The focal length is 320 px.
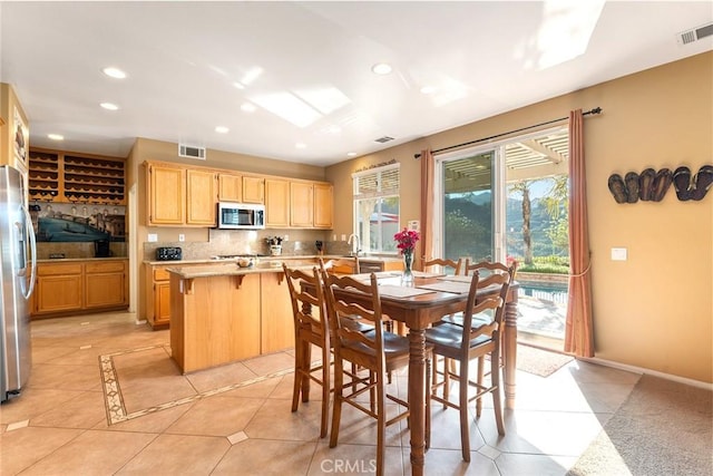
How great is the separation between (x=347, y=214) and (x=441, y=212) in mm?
2064

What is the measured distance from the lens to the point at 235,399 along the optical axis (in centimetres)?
247

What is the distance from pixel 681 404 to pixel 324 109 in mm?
4069

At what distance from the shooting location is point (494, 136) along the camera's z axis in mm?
3941

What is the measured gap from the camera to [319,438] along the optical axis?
1988mm

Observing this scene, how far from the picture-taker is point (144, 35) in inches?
92.0

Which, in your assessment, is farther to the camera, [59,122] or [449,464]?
[59,122]

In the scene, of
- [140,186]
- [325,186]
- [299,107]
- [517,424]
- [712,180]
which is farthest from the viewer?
[325,186]

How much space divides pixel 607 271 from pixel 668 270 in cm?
43

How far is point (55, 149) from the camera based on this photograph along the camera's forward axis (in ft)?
17.1

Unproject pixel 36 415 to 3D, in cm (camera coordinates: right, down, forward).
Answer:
(-224, 124, 227)

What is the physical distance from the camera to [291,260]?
5648 millimetres

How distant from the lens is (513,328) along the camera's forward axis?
233 centimetres

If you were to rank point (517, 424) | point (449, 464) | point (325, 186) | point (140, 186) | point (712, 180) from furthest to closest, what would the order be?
point (325, 186) > point (140, 186) > point (712, 180) > point (517, 424) > point (449, 464)

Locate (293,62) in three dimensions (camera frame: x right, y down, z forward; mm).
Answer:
(-524, -1457, 2703)

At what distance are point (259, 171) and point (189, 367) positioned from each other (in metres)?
3.82

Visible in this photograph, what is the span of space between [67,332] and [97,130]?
269 cm

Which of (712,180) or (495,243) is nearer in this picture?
(712,180)

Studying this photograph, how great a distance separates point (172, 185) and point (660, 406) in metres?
5.77

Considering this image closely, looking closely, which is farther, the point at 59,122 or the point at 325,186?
the point at 325,186

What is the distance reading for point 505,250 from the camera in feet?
12.8

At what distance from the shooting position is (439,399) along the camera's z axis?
1921 mm

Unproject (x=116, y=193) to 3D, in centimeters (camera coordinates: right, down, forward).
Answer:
(-423, -79, 572)
